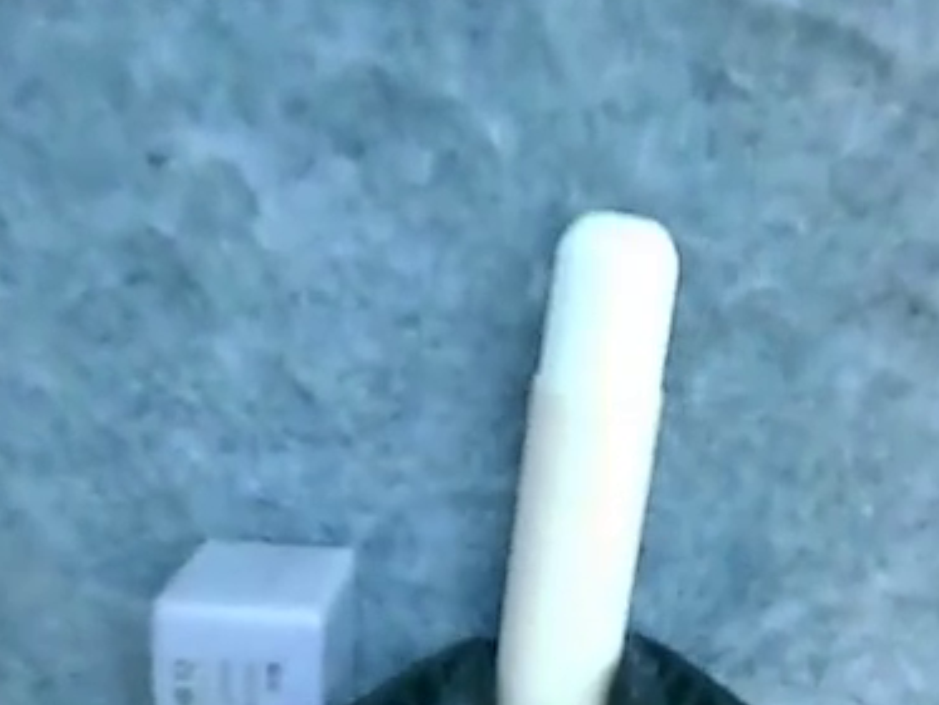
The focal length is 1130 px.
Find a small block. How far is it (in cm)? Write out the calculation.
Location: (247, 668)
Edges: (155, 698), (324, 703)
Size in the image = sqrt((324 - 155)^2 + (703 - 698)^2) = 169 px
True size: about 1.5 cm
Distance from the camera = focal length * true size / size in the image = 1130 * 1.5 / 169 = 10.0 cm
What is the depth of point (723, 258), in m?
0.11
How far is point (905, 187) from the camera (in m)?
0.10
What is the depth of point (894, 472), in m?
0.11
